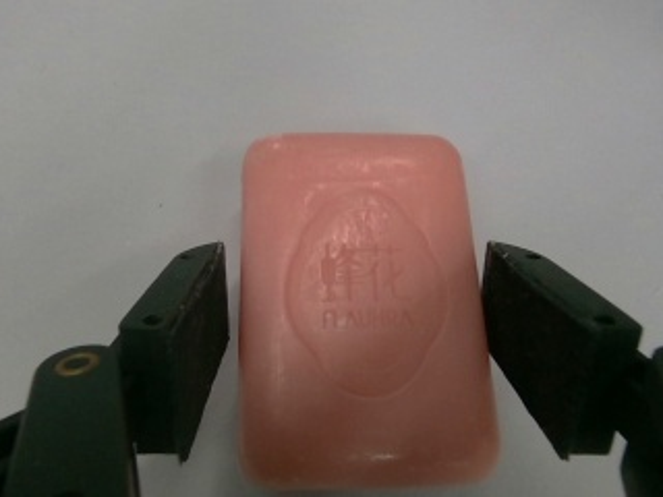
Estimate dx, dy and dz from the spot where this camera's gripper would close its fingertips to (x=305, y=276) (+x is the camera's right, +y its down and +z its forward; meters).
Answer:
(-0.008, -0.003, -0.035)

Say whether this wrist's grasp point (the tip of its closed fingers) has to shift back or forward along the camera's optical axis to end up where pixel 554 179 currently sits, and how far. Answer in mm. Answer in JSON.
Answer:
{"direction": "forward", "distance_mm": 24}

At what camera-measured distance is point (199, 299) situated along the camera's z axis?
7.7cm

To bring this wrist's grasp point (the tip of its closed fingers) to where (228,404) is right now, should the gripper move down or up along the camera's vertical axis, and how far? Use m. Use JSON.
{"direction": "down", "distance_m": 0.030}

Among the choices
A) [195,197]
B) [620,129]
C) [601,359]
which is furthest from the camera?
[620,129]

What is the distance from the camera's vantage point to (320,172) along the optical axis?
0.085 metres

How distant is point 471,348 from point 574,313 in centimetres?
1.8

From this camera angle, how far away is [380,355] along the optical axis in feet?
0.254

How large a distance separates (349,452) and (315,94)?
105 millimetres

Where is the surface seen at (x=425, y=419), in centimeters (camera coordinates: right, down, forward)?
(1.6, 2.9, 7.6)

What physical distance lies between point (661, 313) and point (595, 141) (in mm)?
54

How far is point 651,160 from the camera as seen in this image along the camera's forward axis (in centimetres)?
14.3

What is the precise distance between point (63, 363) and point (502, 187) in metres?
0.121

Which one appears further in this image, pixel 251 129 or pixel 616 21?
pixel 616 21

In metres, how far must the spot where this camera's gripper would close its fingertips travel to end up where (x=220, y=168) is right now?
0.049

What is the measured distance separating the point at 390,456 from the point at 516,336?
3.1 cm

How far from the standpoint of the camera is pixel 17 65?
13.2cm

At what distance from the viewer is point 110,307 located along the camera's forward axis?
11.4cm

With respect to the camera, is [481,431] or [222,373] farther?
[222,373]

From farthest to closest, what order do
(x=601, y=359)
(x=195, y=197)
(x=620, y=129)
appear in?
(x=620, y=129)
(x=195, y=197)
(x=601, y=359)

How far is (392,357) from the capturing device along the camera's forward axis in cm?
7.8

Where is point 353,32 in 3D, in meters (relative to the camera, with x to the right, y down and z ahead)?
(0.007, -0.071, 0.148)

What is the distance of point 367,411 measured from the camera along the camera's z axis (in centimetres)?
7.5

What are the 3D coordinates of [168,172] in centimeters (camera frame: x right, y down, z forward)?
(-4.7, -2.2, 12.7)

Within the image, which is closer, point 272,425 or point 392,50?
point 272,425

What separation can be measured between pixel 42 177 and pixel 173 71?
5.0 centimetres

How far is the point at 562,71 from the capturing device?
0.151 metres
